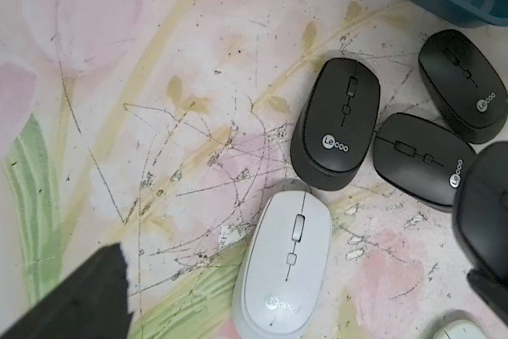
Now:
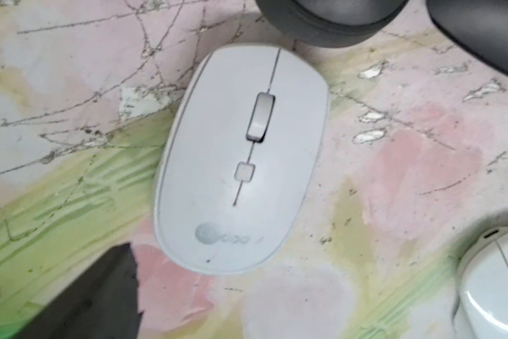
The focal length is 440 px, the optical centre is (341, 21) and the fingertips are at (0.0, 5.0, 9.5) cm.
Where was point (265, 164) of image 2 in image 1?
[301, 254]
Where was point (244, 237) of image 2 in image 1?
[291, 306]
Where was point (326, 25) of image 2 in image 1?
[329, 172]
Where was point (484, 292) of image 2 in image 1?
out of view
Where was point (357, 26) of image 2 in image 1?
[343, 172]
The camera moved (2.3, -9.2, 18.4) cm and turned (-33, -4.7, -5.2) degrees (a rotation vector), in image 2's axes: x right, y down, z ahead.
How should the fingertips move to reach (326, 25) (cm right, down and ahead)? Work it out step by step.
Same point in image 1: (329, 172)
Lens distortion: small, but non-square pixels can throw off triangulation
Estimated depth ≈ 15.0 cm
Right of the camera = (x - centre x) * depth / focal length = (326 - 341) * 15.0 / 440 = -0.5 cm
Down from the camera = (y - centre y) * depth / focal length = (25 - 21) * 15.0 / 440 = 0.1 cm
Offset = (right, down, depth) - fingertips = (-0.5, 0.1, 15.0) - (0.0, 5.0, 9.5) = (-0.5, -4.9, 5.5) cm
Between the fingers? no
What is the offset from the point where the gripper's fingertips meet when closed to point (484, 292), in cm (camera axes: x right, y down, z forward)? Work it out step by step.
Same point in image 1: out of view, so can't triangulate
Estimated depth ≈ 21.9 cm
Right of the camera ≈ 7.2 cm
Down from the camera ≈ 12.7 cm
Offset = (right, down, depth) - fingertips = (7.2, 12.7, 21.9) - (0.0, 5.0, 9.5) = (7.2, 7.7, 12.4) cm
Between the fingers? no
